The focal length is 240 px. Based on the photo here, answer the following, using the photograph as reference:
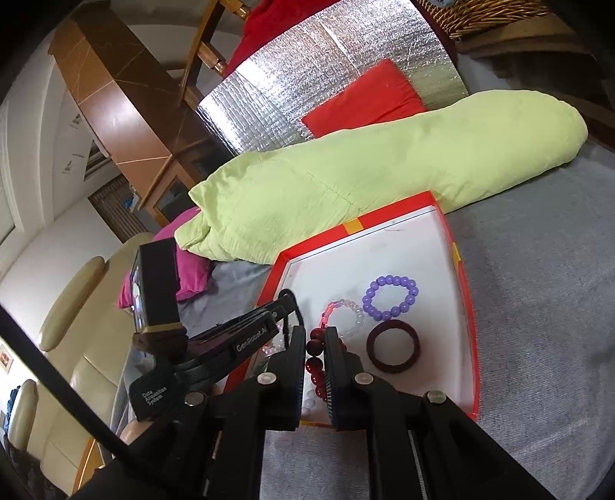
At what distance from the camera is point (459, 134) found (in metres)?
0.22

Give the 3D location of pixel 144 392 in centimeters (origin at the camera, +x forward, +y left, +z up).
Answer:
(9.6, 9.4, -6.8)

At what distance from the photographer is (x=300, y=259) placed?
1.309ft

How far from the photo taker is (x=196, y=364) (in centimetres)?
11.9

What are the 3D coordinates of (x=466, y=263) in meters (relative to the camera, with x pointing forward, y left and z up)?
(0.200, -0.154, 0.008)

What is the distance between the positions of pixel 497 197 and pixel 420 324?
208 millimetres

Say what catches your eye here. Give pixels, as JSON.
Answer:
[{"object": "dark red bead bracelet", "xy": [313, 365]}]

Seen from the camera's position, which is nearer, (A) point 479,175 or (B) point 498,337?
(B) point 498,337

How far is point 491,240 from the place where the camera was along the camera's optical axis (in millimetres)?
195

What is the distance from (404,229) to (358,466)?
0.879 feet

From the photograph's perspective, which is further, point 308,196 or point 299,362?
point 308,196

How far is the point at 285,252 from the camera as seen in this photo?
401mm

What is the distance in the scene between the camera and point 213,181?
0.49 metres

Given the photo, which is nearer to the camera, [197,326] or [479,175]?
[479,175]

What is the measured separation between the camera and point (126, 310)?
63.8 centimetres

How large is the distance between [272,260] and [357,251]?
0.589 feet

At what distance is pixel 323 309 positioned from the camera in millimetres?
279

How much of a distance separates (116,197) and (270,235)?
4969 millimetres
